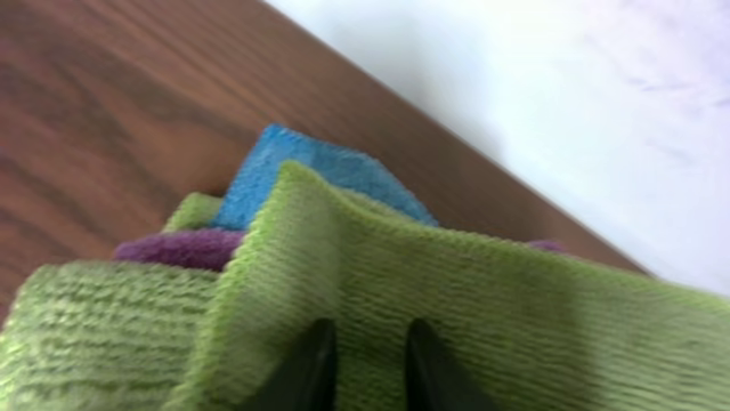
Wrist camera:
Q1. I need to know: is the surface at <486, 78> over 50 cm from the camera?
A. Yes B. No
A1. B.

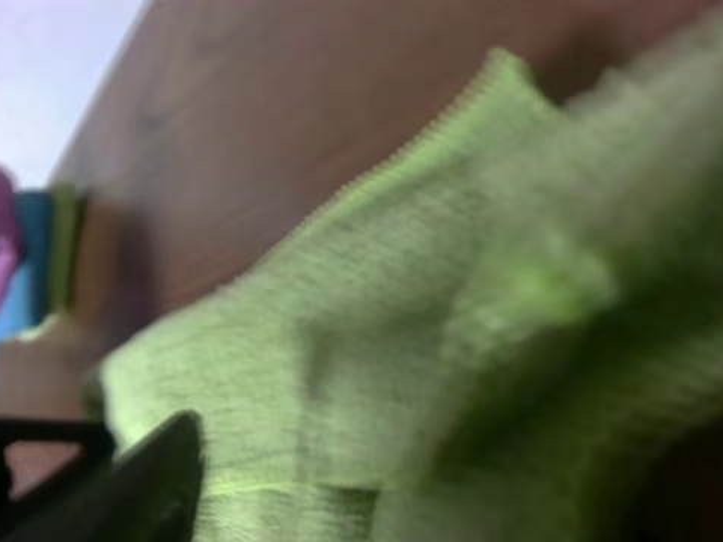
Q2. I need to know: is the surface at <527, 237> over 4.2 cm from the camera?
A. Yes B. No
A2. A.

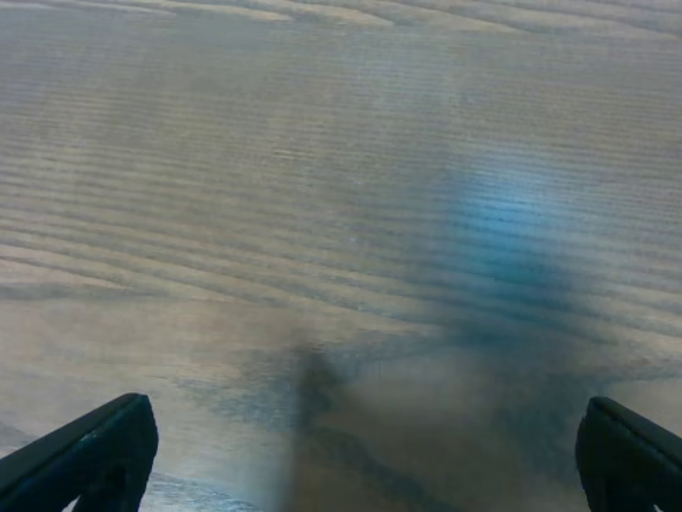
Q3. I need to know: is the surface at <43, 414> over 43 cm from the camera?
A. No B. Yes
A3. A.

